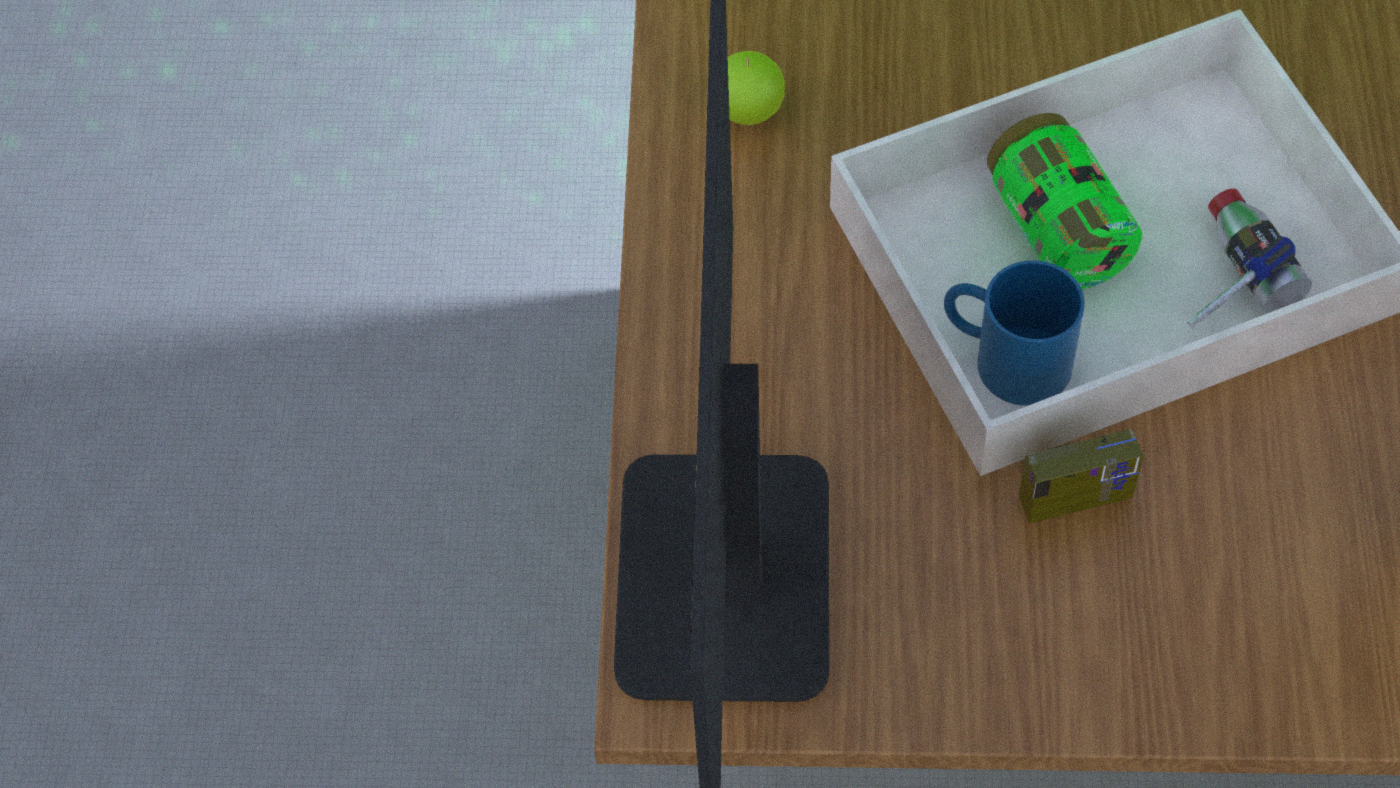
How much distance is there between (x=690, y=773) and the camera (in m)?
2.616

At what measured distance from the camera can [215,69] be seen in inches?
124.40

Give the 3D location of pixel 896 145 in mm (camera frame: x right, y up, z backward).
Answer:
(171, 216, -2073)

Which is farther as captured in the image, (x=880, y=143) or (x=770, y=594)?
(x=880, y=143)

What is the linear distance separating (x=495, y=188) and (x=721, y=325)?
1378mm

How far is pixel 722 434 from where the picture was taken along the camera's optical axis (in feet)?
5.529

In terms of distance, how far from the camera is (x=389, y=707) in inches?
105.06

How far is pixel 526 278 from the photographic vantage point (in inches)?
116.85

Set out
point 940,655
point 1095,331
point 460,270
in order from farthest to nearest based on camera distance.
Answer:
point 460,270 > point 1095,331 > point 940,655

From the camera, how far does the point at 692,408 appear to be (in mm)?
2017

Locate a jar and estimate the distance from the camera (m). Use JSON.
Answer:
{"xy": [1063, 199], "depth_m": 2.013}

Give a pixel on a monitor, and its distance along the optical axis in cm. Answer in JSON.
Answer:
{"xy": [727, 500], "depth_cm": 176.7}

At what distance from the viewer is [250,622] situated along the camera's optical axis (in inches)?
107.47

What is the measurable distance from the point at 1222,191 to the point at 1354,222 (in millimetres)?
115

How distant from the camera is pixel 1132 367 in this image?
193.7 cm

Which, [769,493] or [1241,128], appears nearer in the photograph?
[769,493]

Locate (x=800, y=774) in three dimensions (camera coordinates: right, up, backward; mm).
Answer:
(110, -416, -2611)

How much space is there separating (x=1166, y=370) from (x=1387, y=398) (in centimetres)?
20.1

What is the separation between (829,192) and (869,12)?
0.213 meters
